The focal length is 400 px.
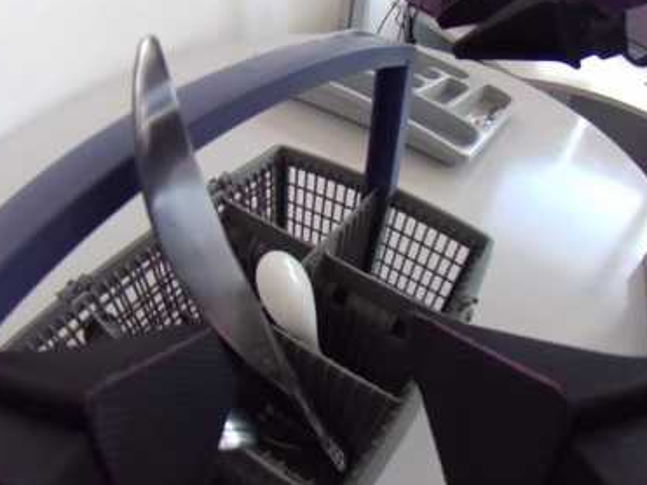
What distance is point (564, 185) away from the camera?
1.548ft

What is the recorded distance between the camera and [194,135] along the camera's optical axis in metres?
0.081

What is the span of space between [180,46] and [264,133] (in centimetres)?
43.5

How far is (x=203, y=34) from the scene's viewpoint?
0.776m

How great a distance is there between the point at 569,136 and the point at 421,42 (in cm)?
84.9

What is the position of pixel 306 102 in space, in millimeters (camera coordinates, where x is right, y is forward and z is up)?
(-26, 557, 206)

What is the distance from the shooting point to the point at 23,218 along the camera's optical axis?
2.26 inches

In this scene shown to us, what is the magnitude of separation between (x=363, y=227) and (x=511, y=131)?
470 millimetres

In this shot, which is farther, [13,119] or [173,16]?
[173,16]

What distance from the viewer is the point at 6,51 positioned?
1.337 feet

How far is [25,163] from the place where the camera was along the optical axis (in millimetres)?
419

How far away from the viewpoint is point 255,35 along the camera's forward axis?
93.1 cm

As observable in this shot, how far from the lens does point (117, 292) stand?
18.0 cm

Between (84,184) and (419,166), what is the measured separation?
1.442 feet

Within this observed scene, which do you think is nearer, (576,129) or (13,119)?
(13,119)

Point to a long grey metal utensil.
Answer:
[183,196]

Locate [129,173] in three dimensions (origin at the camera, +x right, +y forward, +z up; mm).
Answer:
(-39, 72, 13)

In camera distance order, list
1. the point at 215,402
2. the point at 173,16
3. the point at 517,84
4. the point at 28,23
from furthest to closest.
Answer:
the point at 517,84, the point at 173,16, the point at 28,23, the point at 215,402
